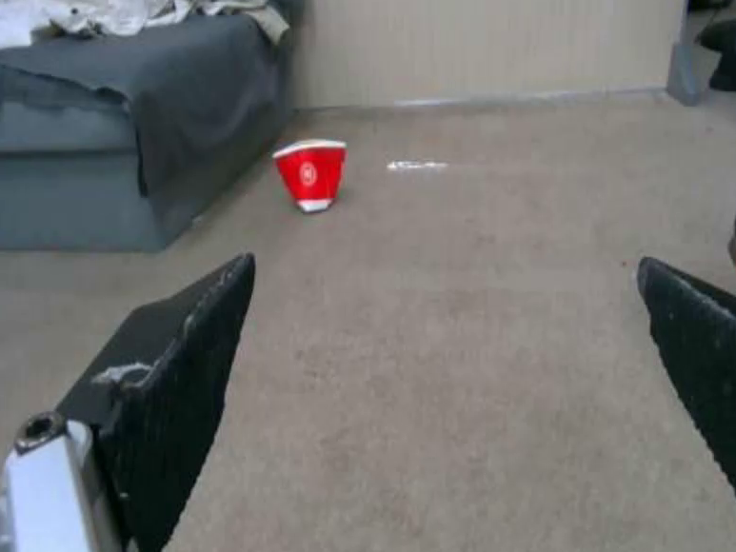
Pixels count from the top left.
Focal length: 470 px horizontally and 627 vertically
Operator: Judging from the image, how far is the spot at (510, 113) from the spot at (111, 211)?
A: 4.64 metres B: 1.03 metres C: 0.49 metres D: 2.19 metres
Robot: B
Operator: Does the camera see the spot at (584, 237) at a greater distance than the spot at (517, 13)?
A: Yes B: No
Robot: B
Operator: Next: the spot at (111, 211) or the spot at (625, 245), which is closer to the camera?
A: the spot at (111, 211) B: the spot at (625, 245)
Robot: B
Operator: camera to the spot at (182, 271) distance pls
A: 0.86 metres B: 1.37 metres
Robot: A
